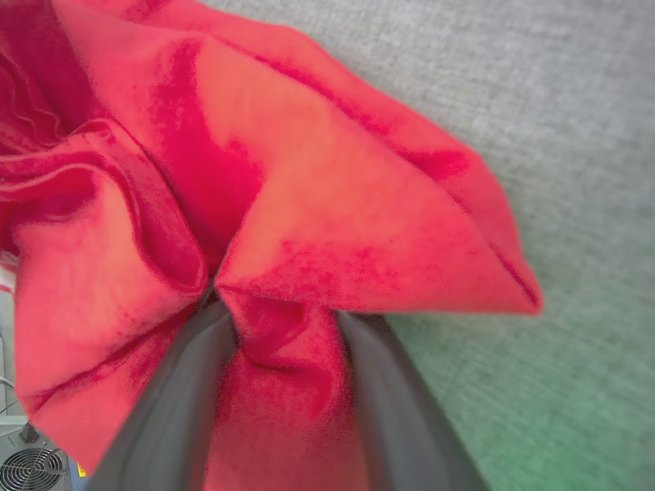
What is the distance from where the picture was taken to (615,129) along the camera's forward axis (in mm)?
65

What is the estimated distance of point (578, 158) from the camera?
0.069m

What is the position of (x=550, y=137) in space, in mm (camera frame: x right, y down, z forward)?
(44, -22, 71)

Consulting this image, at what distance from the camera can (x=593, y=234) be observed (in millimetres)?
68

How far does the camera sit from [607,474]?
0.070 meters

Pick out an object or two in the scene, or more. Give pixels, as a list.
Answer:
- fan [28,467]

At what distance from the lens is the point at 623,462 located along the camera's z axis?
6.8 cm

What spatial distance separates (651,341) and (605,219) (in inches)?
0.90

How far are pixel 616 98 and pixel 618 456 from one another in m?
0.067

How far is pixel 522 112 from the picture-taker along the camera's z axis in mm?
73

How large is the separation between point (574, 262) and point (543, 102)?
0.032m

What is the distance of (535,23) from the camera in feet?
0.227

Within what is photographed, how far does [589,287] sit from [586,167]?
0.023 m

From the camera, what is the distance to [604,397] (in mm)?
69

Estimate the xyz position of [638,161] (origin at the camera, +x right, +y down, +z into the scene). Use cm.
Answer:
(5.4, -1.5, 6.3)
